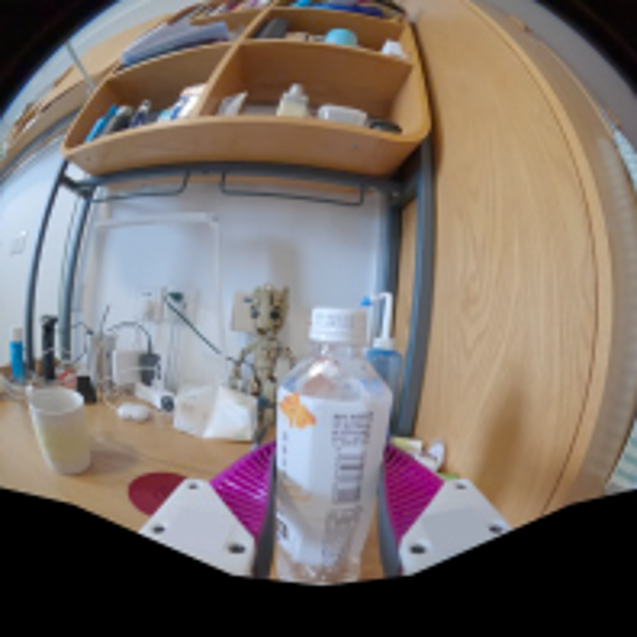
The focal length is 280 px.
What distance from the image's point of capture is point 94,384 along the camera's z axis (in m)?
0.432

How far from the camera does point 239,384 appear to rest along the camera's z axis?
50.4 centimetres

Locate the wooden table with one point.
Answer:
(27,468)

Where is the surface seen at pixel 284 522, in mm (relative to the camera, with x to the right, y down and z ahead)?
(-17, 99, 110)

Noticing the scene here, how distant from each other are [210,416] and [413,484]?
1.227ft

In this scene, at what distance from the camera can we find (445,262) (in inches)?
15.97

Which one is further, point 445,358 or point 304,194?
point 304,194

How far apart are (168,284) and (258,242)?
236 mm

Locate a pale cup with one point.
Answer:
(62, 429)

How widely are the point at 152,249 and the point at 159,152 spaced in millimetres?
249

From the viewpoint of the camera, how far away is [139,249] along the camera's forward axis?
0.584 meters

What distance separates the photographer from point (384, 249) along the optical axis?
2.020 feet

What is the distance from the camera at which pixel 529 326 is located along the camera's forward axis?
0.220m

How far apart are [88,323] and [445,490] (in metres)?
0.836

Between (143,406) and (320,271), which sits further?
(320,271)

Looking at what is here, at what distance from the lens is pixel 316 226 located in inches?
24.91

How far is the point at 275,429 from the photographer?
45.9 cm

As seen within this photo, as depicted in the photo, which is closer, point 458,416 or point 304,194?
point 458,416

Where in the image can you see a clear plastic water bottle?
(329,448)

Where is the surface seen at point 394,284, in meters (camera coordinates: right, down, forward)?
(0.168, -0.076, 0.610)
